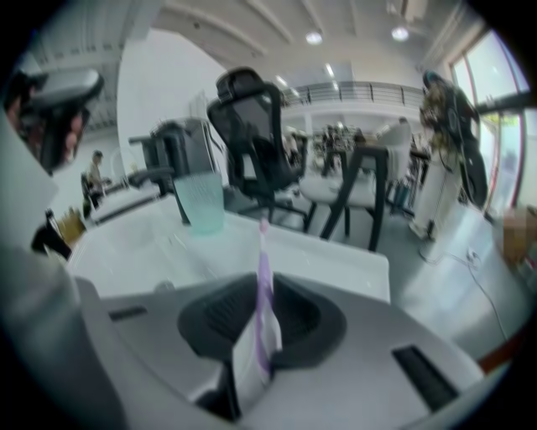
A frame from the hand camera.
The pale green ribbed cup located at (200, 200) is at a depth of eighteen centimetres.
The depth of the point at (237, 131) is sixty-seven centimetres.
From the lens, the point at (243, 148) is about seventy-three centimetres away.
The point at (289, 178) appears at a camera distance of eighty-three centimetres.
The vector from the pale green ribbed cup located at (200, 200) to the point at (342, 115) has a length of five hundred seventy-six centimetres.
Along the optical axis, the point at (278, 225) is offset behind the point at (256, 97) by sixty centimetres.
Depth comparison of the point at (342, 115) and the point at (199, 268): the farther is the point at (342, 115).
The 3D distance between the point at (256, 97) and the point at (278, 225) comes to ninety-two centimetres.
